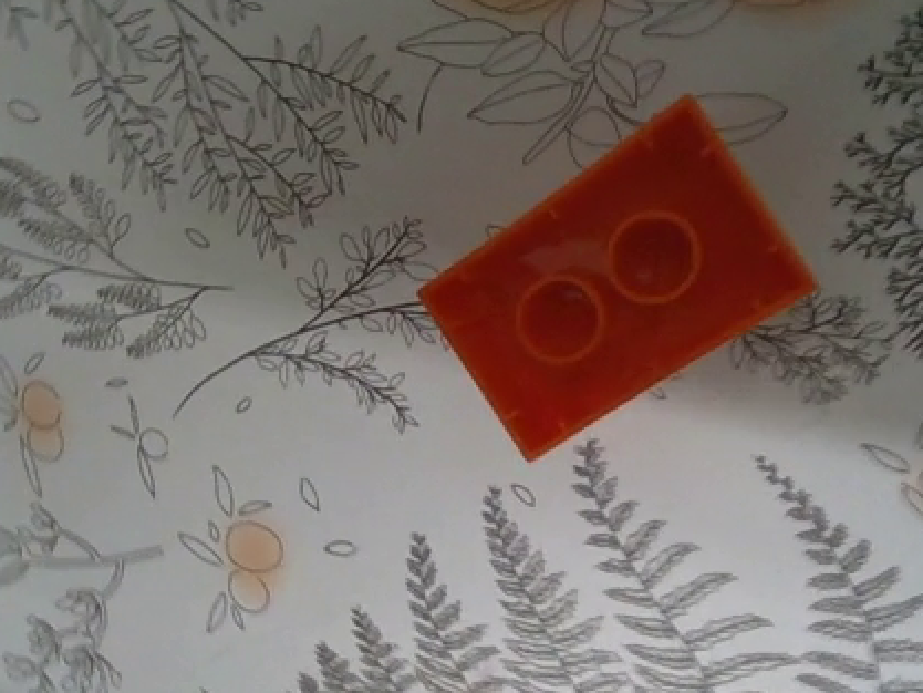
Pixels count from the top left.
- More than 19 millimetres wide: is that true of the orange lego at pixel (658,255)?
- Yes
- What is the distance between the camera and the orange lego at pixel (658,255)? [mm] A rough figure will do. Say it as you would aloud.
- One hundred twenty-three millimetres
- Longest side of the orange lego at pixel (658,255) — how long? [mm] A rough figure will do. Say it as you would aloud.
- Forty-seven millimetres
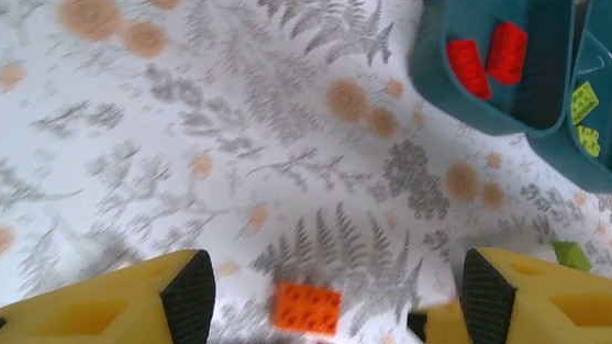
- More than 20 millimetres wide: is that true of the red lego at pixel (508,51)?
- Yes
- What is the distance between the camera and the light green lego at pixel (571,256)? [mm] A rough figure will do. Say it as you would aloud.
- Four hundred twenty-nine millimetres
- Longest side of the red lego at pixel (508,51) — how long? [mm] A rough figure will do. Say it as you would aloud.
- Seventy millimetres
